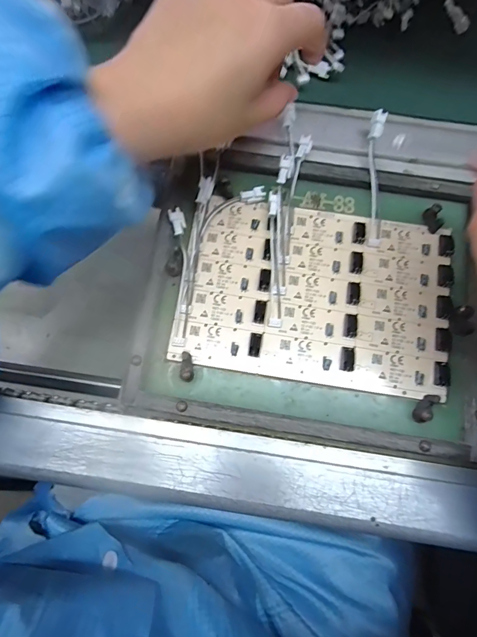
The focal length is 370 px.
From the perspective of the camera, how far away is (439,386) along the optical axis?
0.260 metres

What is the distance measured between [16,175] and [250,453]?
0.199 m

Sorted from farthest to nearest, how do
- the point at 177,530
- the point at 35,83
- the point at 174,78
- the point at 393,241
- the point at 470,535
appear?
1. the point at 177,530
2. the point at 393,241
3. the point at 470,535
4. the point at 174,78
5. the point at 35,83

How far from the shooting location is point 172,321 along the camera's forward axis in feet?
0.883

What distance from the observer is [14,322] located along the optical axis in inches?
14.23

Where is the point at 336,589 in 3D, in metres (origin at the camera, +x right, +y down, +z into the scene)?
(0.104, 0.289, 0.399)

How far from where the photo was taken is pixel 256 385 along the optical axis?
0.261 metres

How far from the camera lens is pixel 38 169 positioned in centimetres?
15.6

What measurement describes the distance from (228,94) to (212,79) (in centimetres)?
1.4

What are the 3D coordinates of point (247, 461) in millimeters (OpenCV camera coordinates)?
(6, 92, 242)

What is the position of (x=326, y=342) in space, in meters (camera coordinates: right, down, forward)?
(0.063, 0.017, 0.267)

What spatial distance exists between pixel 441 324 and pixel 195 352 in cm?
17.8

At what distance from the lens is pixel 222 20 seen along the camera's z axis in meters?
0.178

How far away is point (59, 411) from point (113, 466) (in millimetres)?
53

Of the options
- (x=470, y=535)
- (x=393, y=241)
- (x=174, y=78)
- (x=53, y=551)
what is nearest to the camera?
(x=174, y=78)

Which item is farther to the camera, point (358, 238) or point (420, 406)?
point (358, 238)

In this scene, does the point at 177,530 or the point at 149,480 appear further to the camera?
the point at 177,530

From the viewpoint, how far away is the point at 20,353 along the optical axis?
0.375 m

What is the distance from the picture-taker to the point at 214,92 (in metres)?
0.196

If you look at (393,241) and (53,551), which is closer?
(393,241)

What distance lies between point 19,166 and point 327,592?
46.6 cm

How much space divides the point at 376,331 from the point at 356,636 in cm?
33.2

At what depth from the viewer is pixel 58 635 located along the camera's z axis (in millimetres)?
209
